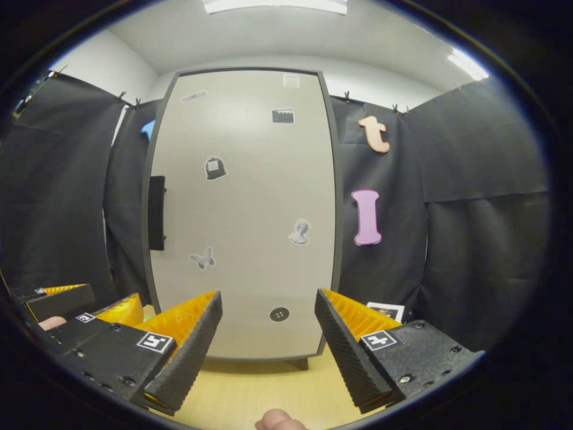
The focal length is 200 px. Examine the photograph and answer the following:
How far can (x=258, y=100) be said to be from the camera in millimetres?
335

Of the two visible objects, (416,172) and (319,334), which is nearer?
(319,334)

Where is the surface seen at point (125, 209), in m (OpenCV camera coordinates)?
(-0.886, -0.039, 0.801)

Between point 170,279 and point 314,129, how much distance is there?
42.5 centimetres

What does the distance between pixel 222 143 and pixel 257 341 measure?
0.44 m

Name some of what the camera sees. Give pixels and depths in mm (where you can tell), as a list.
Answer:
- counter (250, 394)
- handle (156, 212): 283 mm
- door (245, 209): 318 mm
- card (385, 311)

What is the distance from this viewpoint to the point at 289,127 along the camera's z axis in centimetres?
34.3

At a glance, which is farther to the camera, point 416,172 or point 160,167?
point 416,172

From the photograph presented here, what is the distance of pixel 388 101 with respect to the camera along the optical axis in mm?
1029

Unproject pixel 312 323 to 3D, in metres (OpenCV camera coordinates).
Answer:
(0.059, 0.245, 0.328)

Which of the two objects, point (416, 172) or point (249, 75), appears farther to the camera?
point (416, 172)

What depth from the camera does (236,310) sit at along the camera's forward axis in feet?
0.99

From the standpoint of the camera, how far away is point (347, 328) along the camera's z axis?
0.281 feet

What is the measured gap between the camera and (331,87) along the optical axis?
1030 mm

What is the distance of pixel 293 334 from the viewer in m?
0.32

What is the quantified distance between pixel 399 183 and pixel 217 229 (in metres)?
1.03

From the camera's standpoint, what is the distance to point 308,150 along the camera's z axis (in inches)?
13.68

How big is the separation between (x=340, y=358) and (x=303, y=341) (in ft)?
1.06
